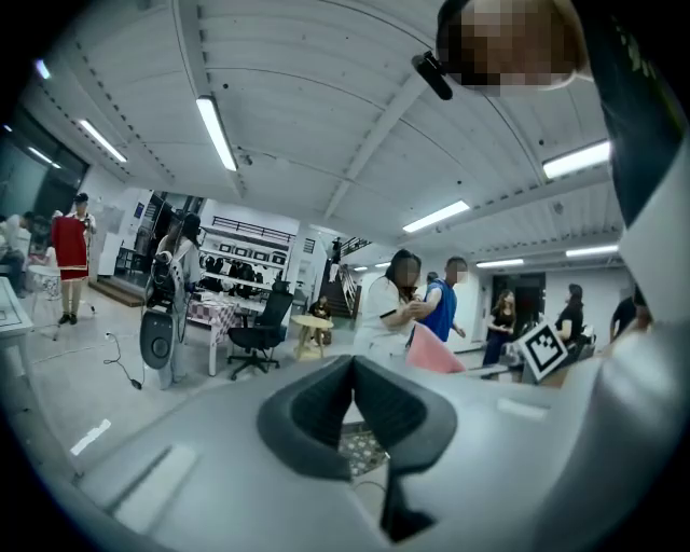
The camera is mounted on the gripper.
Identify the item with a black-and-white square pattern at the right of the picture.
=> It is a square fiducial marker with a white border.
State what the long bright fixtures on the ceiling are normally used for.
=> Lighting the room.
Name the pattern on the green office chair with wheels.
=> The office chair is black and plain.
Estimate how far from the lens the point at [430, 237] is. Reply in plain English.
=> As far as I can tell, the point at [430, 237] is 3.70 m from the camera.
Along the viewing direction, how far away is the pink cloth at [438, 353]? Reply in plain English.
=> The estimated depth of the pink cloth at [438, 353] from the camera is 0.24 m.
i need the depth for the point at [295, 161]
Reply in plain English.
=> Looking through the camera, the point at [295, 161] is about 2.03 m away.
